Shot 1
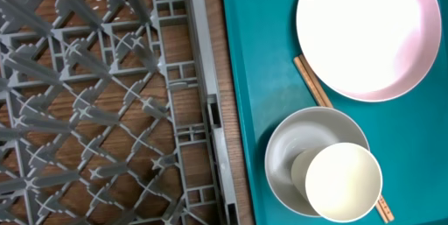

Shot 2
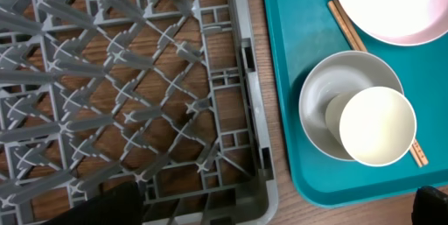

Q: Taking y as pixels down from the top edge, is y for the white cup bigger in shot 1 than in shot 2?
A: yes
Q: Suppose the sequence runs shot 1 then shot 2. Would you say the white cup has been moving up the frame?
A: yes
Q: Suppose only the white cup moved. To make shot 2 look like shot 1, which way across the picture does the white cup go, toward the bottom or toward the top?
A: toward the bottom
